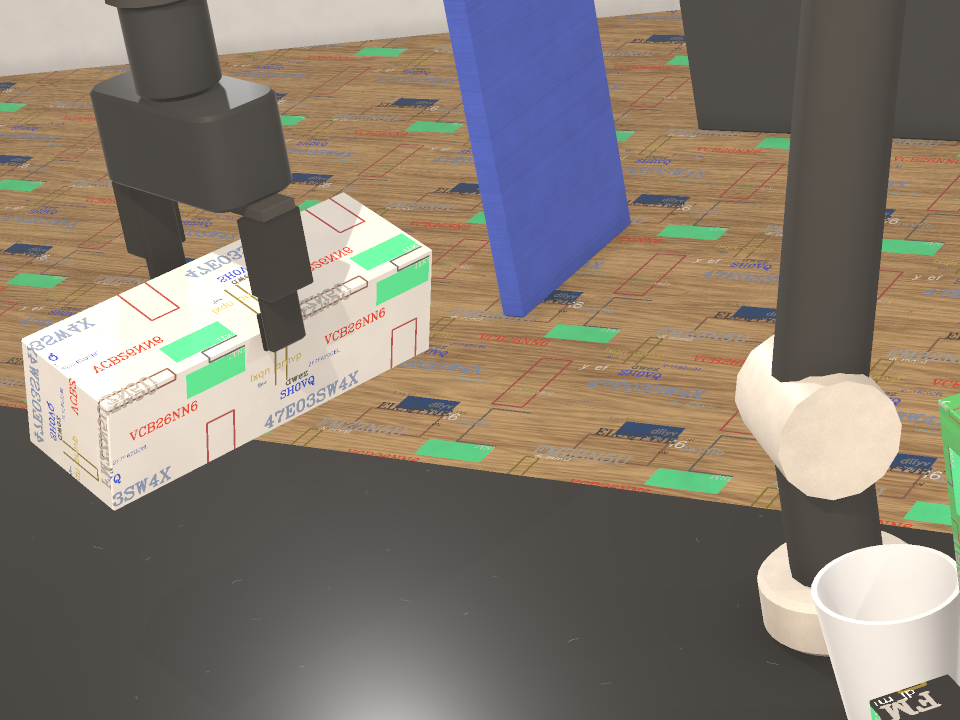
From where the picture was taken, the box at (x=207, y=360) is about 1.24 meters away.
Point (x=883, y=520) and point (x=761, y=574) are 1.58 meters apart.
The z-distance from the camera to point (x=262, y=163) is 1.22 meters.
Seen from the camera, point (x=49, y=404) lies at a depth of 1.25 meters.
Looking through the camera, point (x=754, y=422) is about 1.39 meters away.
